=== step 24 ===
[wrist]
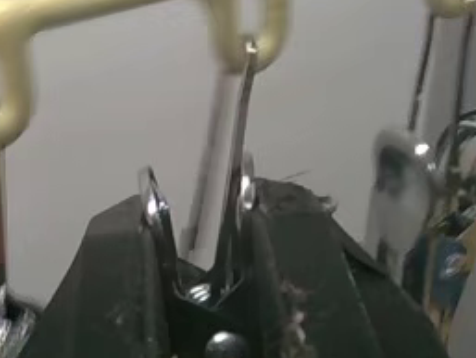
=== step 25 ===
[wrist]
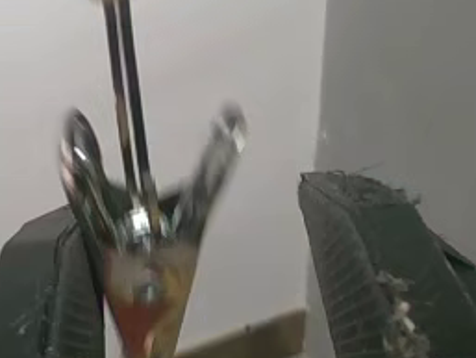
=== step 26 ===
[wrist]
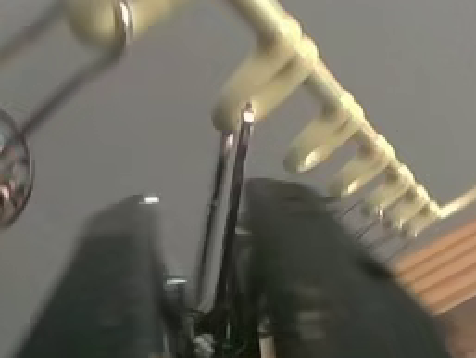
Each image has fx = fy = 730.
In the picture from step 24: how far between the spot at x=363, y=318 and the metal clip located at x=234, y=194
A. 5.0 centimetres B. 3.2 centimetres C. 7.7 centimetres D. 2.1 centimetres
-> B
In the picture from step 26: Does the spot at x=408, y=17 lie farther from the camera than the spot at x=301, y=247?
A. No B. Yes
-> B
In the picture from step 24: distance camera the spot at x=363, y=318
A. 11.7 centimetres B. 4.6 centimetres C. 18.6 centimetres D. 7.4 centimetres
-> D
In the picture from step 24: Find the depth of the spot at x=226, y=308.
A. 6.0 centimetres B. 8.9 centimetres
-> B
